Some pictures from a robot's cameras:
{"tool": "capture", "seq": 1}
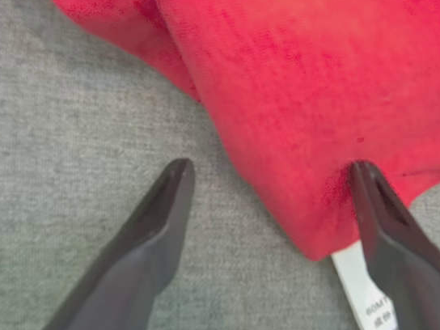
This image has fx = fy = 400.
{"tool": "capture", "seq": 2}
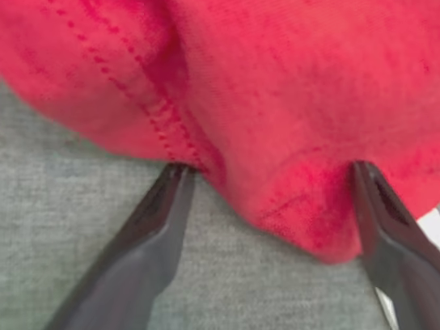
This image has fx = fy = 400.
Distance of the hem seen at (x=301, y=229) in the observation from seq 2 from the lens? About 0.100 m.
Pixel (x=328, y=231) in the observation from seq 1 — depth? 0.106 m, roughly.
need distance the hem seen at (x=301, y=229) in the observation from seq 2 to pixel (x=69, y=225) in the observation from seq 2 Estimated: 0.054 m.
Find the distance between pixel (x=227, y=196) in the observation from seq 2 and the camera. It's about 0.097 m away.
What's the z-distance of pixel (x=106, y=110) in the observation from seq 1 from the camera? Approximately 0.102 m.
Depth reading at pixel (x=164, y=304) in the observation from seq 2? It's about 0.092 m away.
